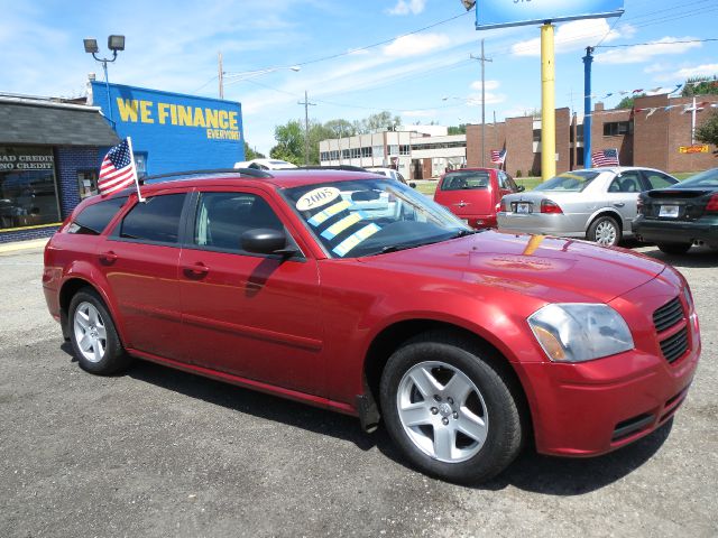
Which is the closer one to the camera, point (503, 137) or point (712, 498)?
point (712, 498)

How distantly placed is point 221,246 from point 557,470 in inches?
96.0

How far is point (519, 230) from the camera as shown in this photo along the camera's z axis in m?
10.1

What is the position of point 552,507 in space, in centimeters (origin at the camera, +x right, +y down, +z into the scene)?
(90, 111, 277)

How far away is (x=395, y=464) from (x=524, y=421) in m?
0.80

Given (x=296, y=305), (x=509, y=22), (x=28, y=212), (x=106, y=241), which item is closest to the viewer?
(x=296, y=305)

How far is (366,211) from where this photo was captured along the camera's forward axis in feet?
12.7

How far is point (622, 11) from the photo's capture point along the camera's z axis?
2106 cm

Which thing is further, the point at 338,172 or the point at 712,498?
the point at 338,172

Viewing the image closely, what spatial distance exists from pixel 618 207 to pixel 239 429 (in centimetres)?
842

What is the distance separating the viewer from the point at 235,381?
12.8 ft

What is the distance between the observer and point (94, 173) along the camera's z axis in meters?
19.5

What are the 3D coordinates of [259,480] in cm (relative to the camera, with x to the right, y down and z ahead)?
(-53, 112, 314)

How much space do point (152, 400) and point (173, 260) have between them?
1.10m

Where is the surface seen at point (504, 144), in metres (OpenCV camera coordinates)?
(17.99, -15.49, 73.50)

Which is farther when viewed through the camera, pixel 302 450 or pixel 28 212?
pixel 28 212

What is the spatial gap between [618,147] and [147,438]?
66990 millimetres

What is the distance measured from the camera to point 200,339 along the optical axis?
13.1ft

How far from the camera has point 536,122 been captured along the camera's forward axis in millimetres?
71125

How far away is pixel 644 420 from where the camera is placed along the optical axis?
2766 mm

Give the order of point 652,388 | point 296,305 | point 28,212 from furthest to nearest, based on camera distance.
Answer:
point 28,212
point 296,305
point 652,388

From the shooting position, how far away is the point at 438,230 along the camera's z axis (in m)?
4.02

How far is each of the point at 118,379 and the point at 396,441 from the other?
2.81m
